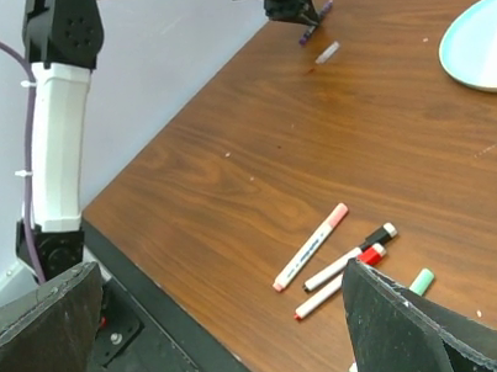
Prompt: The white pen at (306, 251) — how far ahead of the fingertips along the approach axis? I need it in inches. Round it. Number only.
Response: 9

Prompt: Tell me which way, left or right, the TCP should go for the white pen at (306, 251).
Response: right

